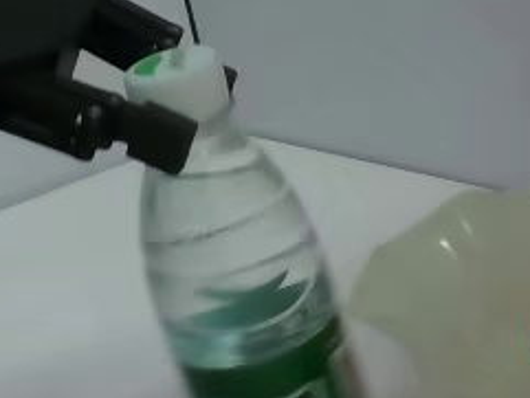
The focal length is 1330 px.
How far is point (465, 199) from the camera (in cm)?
60.4
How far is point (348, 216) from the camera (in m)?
0.787
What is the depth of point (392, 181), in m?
0.827
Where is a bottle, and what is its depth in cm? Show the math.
Position in the image: (236, 273)
Endpoints: (168, 339), (331, 288)
Size in pixels = sqrt((331 - 168)^2 + (339 - 288)^2) = 171 px
Physical size: about 5.9 cm
Distance = focal length * physical size / size in pixels = 1330 * 5.9 / 171 = 45.9 cm
